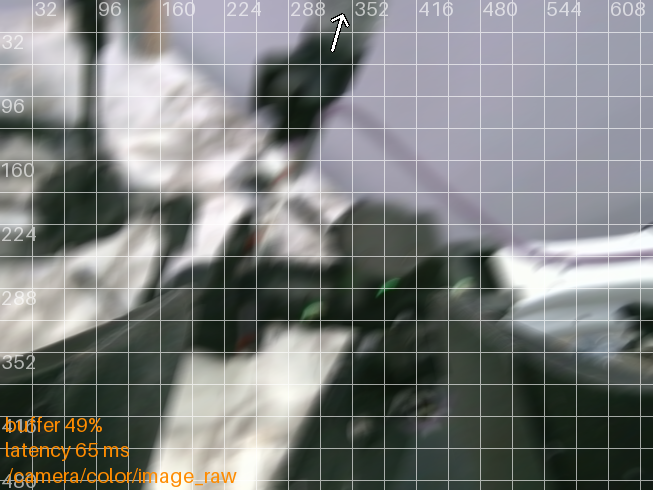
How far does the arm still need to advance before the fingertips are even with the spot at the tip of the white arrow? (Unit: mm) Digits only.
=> 200
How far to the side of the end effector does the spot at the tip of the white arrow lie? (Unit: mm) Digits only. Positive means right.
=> 15
